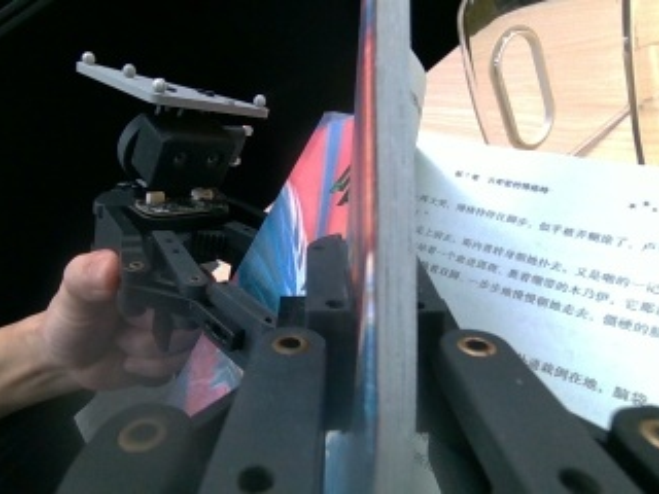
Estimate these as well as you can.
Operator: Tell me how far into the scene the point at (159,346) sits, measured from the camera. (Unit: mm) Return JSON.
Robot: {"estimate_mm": 220}
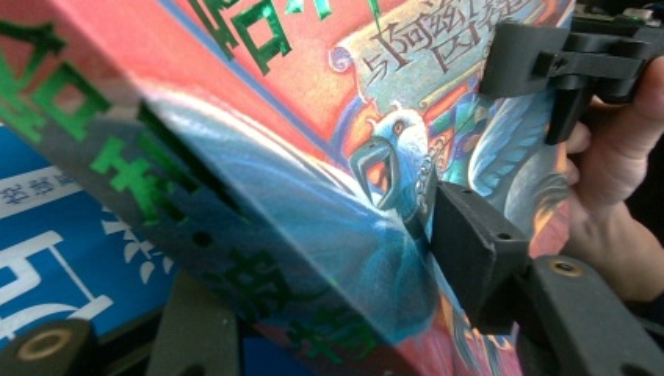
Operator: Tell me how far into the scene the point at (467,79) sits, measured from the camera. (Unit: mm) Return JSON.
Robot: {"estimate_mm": 112}
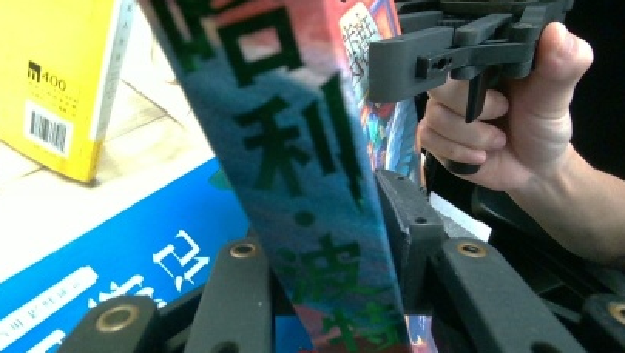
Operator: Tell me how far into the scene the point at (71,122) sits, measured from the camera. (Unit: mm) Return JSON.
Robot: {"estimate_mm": 225}
